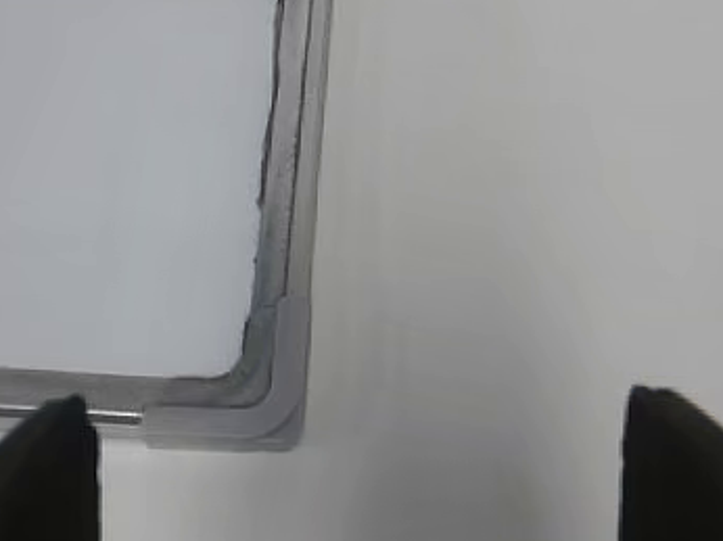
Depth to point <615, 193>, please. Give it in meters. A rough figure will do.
0.36 m
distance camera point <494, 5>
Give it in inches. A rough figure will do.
16 in
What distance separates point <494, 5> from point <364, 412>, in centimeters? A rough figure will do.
17 cm
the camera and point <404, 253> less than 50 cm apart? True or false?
true
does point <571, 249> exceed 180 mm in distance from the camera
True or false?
true
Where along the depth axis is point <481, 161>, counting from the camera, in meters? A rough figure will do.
0.37 m
